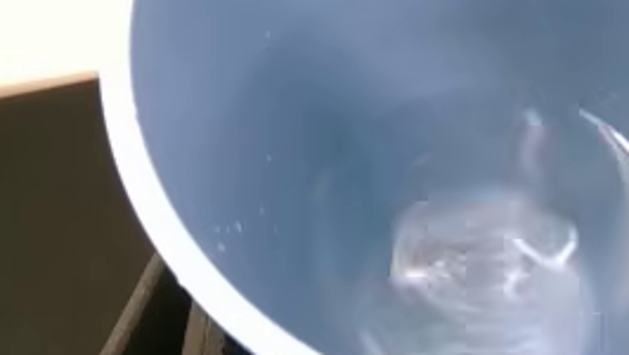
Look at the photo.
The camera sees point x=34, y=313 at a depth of 354 mm.
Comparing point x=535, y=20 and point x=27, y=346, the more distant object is point x=27, y=346.
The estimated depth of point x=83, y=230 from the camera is 369 mm.
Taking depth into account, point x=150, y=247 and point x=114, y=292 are 25 mm apart.
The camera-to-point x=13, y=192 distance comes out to 388 mm.
